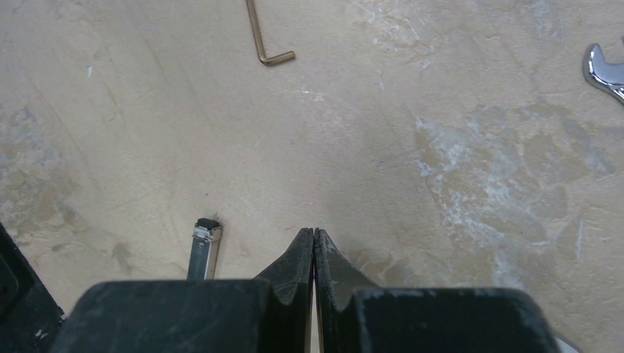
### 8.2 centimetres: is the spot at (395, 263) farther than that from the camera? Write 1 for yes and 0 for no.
1

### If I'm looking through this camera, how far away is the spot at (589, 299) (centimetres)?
15 centimetres.

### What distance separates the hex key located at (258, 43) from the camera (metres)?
0.19 metres.

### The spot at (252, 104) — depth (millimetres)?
195 millimetres.

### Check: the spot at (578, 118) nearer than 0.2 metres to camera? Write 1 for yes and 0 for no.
1

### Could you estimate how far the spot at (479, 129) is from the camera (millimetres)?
163 millimetres.

